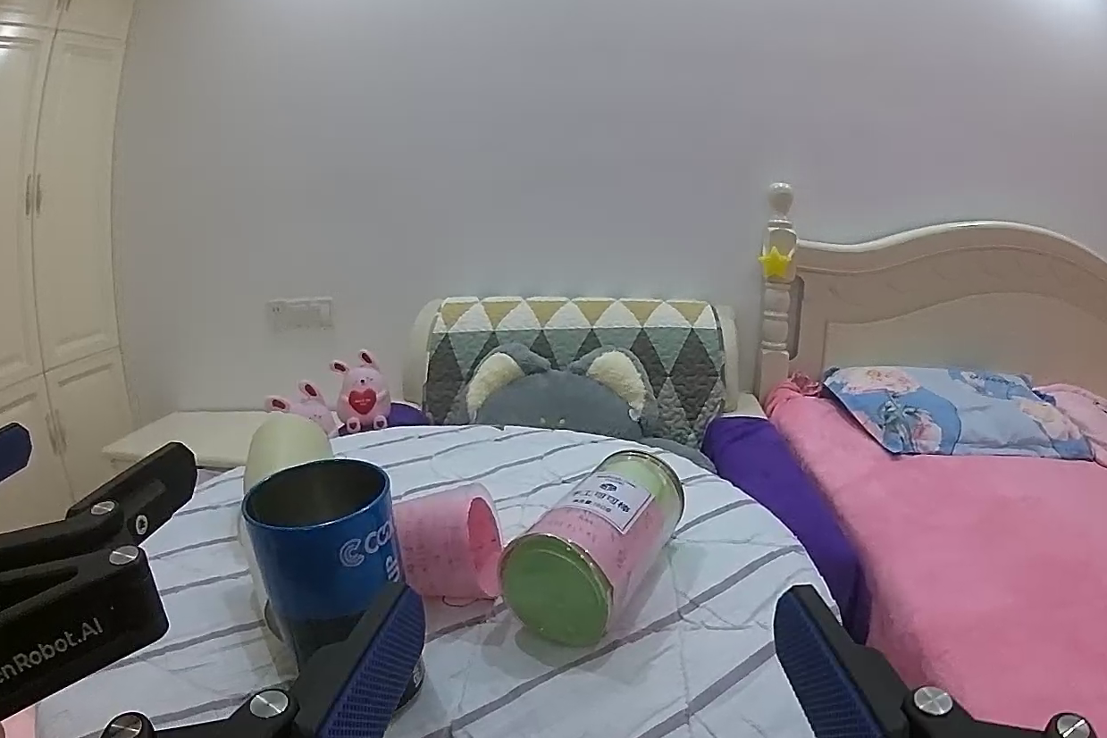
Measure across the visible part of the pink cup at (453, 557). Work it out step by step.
Physical size ~ 7.0 cm
Endpoints: (440, 487), (462, 605)
Size in the image = sqrt((462 - 440)**2 + (605 - 487)**2) = 120 px
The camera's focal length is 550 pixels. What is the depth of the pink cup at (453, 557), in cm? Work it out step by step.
Distance from the camera = focal length * physical size / size in the image = 550 * 7.0 / 120 = 32.1 cm
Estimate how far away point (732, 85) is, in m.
1.110
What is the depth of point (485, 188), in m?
1.255
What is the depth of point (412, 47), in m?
1.113
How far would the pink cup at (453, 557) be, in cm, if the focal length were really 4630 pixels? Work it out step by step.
Distance from the camera = focal length * physical size / size in the image = 4630 * 7.0 / 120 = 270.1 cm
